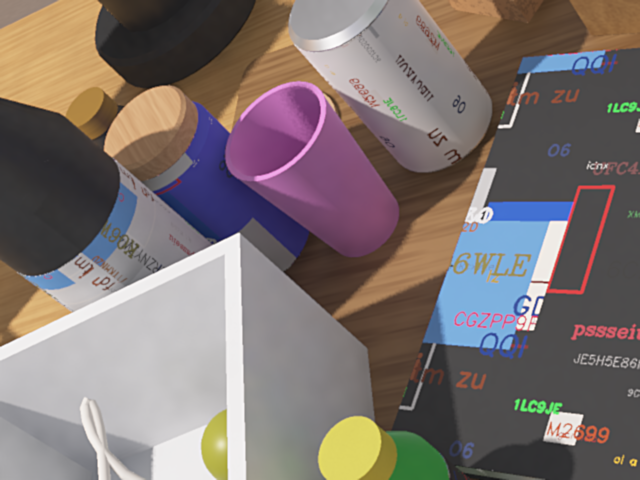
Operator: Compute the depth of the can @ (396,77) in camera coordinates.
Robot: That's 66.8 cm.
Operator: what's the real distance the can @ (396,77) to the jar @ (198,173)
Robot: Best guess: 11.9 cm.
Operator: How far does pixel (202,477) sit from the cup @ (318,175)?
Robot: They're about 18.1 cm apart.
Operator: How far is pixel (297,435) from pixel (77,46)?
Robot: Straight line: 57.1 cm.
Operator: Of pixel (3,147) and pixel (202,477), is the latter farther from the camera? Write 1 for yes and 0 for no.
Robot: 1
